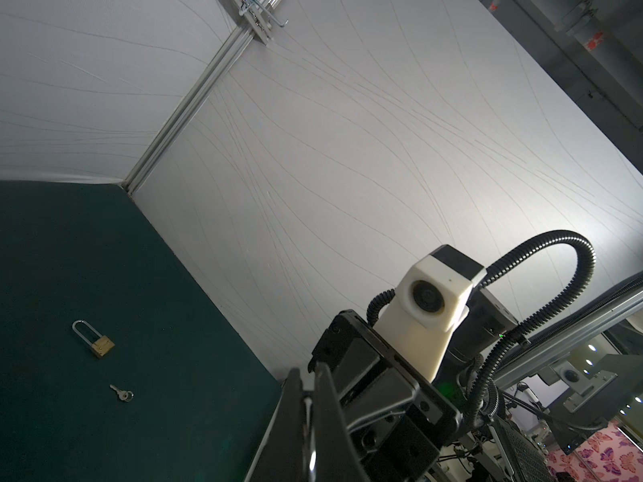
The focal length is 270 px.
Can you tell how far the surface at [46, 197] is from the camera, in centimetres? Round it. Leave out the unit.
54
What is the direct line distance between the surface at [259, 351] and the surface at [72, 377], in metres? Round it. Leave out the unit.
0.47
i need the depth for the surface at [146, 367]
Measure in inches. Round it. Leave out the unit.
20
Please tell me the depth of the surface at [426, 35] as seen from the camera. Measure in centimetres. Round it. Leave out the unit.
62
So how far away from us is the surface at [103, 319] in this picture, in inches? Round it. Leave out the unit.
19
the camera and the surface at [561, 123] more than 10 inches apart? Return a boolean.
true
